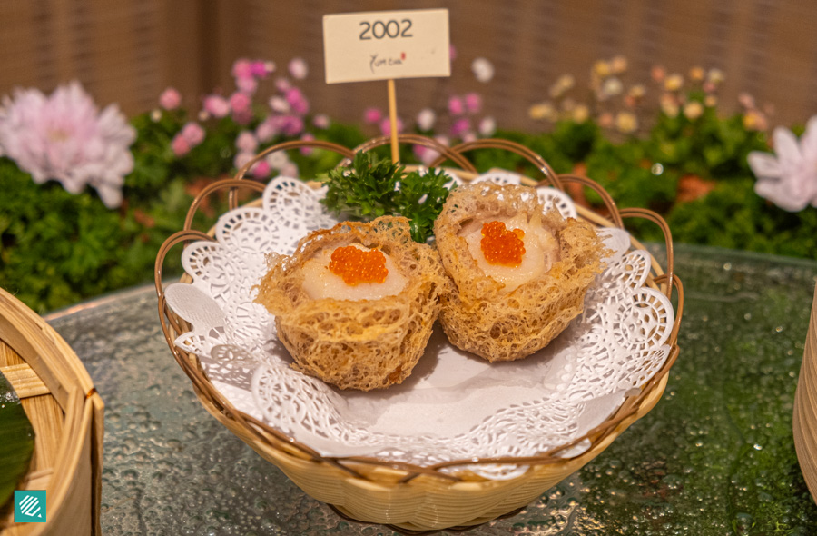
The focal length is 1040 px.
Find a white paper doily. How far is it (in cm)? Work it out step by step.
Position in the image: (445, 372)
Edge pixels: (169, 302), (644, 382)
Size in pixels = sqrt((644 - 169)**2 + (382 - 302)**2) = 482 px
True size ~ 16.4 cm
Distance = focal length * true size / size in pixels = 1040 * 16.4 / 482 = 35.4 cm
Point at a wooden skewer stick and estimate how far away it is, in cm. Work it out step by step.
Position in the image: (393, 121)
Edge pixels: (390, 78), (396, 163)
Size in pixels = sqrt((396 - 390)**2 + (163 - 78)**2) = 85 px
True size ~ 3.4 cm
Distance = focal length * true size / size in pixels = 1040 * 3.4 / 85 = 41.6 cm
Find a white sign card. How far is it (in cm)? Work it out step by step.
Position in the image: (386, 45)
Edge pixels: (323, 48), (447, 42)
Size in pixels = sqrt((447 - 323)**2 + (48 - 42)**2) = 124 px
True size ~ 4.7 cm
Distance = focal length * true size / size in pixels = 1040 * 4.7 / 124 = 39.4 cm
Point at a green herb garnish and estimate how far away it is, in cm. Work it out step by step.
Position in the image: (387, 193)
Edge pixels: (319, 178), (444, 203)
Size in pixels = sqrt((444 - 319)**2 + (203 - 178)**2) = 127 px
True size ~ 4.8 cm
Distance = focal length * true size / size in pixels = 1040 * 4.8 / 127 = 39.3 cm
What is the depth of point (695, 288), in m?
0.442
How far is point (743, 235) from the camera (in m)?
0.511
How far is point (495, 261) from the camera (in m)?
0.364
